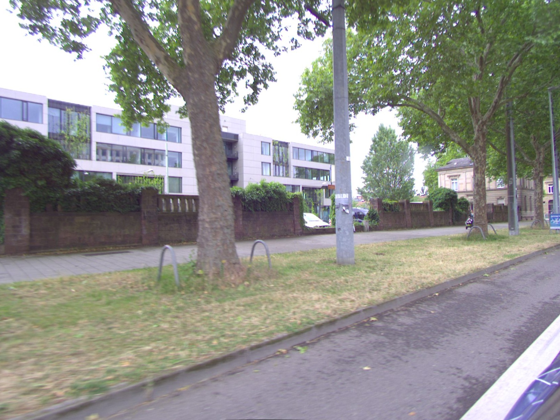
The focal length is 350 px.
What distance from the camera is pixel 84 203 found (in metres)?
13.3

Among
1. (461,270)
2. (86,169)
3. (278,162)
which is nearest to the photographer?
(461,270)

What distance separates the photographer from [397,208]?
29690mm

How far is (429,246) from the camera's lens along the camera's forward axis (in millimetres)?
13411

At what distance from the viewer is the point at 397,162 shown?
5325cm

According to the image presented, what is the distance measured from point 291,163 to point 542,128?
4771 cm

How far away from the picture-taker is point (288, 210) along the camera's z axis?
68.5 ft

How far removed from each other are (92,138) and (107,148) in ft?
8.70

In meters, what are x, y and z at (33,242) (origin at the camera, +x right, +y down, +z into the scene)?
(-8.80, 1.12, 12.08)

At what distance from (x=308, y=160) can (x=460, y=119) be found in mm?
50172

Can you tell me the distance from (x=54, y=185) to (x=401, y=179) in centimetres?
4841

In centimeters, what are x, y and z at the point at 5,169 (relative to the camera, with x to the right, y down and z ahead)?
(-931, -131, 1142)

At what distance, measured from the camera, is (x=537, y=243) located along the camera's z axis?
1380 centimetres

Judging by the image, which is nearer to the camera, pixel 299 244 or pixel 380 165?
pixel 299 244

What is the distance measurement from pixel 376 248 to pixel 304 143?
61.4m

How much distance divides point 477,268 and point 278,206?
13.3 metres

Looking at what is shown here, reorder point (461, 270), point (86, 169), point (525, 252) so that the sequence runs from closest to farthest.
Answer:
point (461, 270), point (525, 252), point (86, 169)

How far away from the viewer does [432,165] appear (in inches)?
3196

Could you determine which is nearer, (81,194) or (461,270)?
(461,270)

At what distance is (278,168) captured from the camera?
67.7m

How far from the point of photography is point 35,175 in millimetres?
12379

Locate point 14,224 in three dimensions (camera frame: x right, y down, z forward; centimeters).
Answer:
(-915, 47, 1164)

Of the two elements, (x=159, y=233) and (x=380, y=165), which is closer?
(x=159, y=233)
